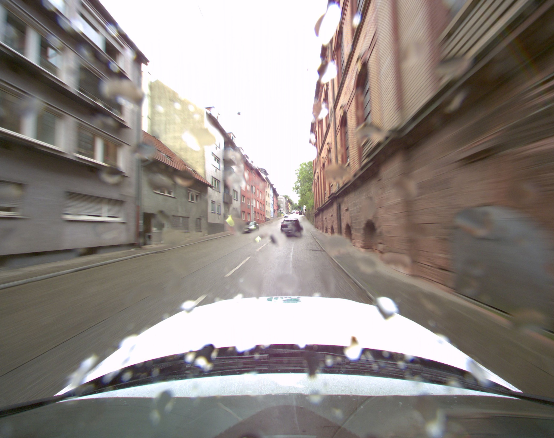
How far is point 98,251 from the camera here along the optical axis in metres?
10.1

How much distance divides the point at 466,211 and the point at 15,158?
12.8 metres

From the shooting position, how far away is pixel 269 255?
28.6ft

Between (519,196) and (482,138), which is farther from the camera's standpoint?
(482,138)

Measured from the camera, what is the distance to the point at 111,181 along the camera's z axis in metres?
10.8

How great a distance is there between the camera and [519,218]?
2544mm

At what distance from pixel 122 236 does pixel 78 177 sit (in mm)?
3511

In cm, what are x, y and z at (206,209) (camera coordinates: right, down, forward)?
(-774, -88, 2157)

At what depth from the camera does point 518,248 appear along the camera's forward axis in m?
2.57

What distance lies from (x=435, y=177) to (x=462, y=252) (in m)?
1.44

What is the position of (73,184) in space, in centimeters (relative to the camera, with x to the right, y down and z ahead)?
(-898, -141, 896)

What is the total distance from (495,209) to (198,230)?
2027 cm

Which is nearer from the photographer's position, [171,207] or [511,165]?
[511,165]

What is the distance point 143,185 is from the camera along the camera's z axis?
1300 centimetres

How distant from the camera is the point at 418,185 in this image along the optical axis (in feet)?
15.0

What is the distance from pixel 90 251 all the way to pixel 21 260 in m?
2.65

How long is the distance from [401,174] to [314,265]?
3626 mm

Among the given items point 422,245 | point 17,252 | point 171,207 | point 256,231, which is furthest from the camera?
point 256,231

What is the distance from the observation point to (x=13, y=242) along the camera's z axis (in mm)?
7010

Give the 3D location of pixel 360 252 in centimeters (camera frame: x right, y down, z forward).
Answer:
(319, 136, 834)

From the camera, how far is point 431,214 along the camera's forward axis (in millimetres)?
4178

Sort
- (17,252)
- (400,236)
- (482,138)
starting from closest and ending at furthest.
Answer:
(482,138), (400,236), (17,252)
